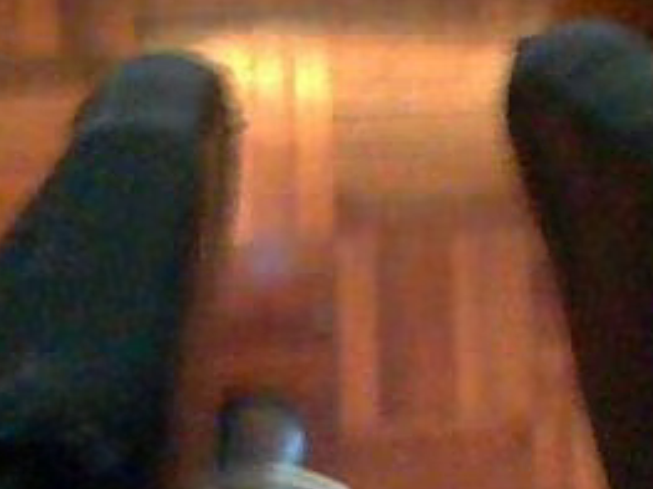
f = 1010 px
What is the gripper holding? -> The gripper isn't holding anything.
In three-dimensional space, how far apart are the parquet floor at (408, 279) and the spot at (393, 35)? Roughly is fine. -> About 16 cm
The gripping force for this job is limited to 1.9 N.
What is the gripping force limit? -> 1.9 N.
Can you tell how far the spot at (450, 264) is from the camera? Roughly is fine. -> About 66 cm
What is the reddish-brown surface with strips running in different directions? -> It looks like a wooden parquet floor.
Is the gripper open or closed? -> It is open.
